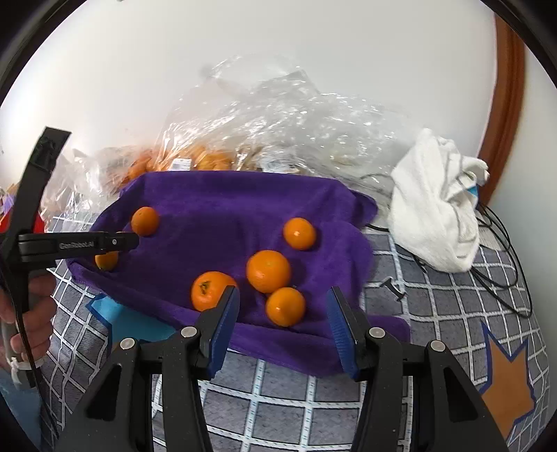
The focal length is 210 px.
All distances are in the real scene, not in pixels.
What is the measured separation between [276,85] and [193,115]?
162mm

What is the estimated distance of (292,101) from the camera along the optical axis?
31.3 cm

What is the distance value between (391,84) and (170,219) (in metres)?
0.44

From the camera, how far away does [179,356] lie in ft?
0.20

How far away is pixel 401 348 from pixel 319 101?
0.33m

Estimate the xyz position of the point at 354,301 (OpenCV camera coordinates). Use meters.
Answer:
(0.061, 0.056, 0.171)

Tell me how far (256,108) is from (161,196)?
220mm

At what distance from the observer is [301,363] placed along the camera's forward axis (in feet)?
0.46

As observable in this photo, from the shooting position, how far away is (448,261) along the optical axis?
7.00 inches

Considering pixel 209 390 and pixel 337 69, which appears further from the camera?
pixel 337 69

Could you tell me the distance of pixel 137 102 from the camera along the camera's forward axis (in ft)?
1.11

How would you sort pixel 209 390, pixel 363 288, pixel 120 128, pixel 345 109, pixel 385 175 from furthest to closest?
pixel 120 128
pixel 385 175
pixel 345 109
pixel 363 288
pixel 209 390

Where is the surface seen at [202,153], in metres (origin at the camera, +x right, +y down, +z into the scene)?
(-0.144, -0.150, 0.346)

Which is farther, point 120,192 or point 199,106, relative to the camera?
point 199,106

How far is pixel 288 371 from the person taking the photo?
149 millimetres

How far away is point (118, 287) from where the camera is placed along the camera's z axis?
16.3 centimetres

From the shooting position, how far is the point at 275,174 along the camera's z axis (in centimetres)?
27.9
